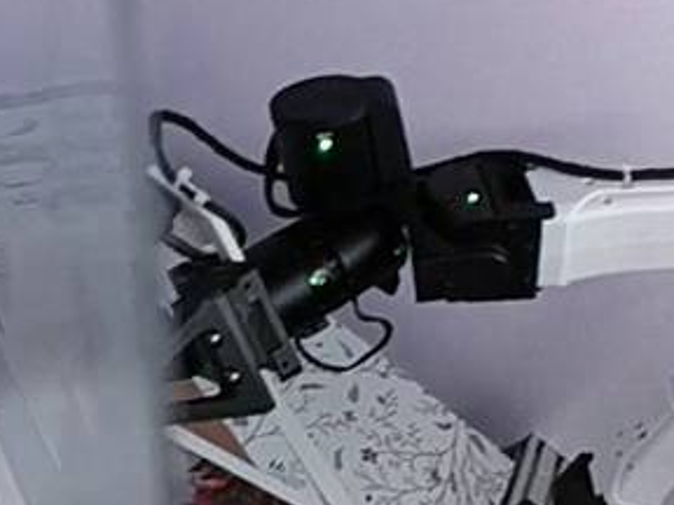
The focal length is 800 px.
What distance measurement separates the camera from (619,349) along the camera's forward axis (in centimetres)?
82.9

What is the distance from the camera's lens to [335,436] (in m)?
0.722

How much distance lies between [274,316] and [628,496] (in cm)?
36.5

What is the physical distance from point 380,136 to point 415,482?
0.416 meters

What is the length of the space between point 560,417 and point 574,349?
88 millimetres

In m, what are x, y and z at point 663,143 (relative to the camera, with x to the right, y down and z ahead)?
(0.316, -0.106, 0.727)

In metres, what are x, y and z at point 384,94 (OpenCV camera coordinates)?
(0.027, -0.084, 0.425)

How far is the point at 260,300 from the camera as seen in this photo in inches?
15.28

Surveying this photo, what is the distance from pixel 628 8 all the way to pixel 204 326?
21.36 inches

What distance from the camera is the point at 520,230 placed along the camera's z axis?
0.437 metres

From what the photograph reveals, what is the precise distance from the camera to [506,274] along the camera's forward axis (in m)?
0.439

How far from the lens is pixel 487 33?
75.5 cm

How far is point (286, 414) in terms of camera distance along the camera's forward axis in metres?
0.710

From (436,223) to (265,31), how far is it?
1.549 feet

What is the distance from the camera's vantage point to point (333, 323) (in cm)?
85.2

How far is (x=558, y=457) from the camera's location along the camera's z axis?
0.885 metres

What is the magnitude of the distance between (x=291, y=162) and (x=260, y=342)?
10.0 cm

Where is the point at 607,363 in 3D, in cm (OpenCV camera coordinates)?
(29.9, 11.5, 83.9)
